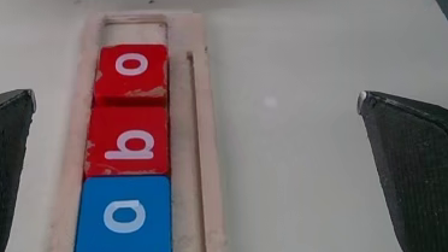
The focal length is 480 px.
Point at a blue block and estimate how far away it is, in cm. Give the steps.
Pixel: (123, 209)
Edges: (78, 219), (169, 217)
Apparent size = √((169 - 78)² + (219 - 217)²) = 91 px
True size ≈ 3.1 cm
Depth = focal length · true size / apparent size = 480 · 3.1 / 91 = 16.4 cm
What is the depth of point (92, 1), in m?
0.25
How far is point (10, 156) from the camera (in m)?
0.09
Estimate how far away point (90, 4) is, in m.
0.25
